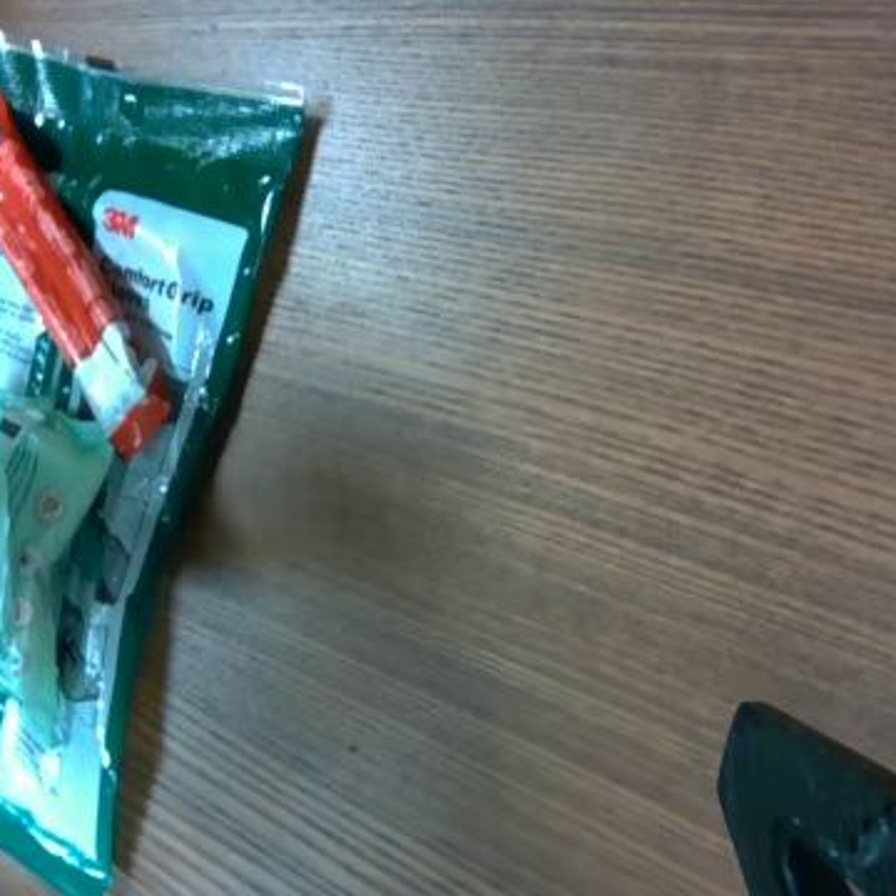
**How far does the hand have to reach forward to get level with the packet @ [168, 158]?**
About 8.1 in

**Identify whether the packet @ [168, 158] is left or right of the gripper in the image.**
Left

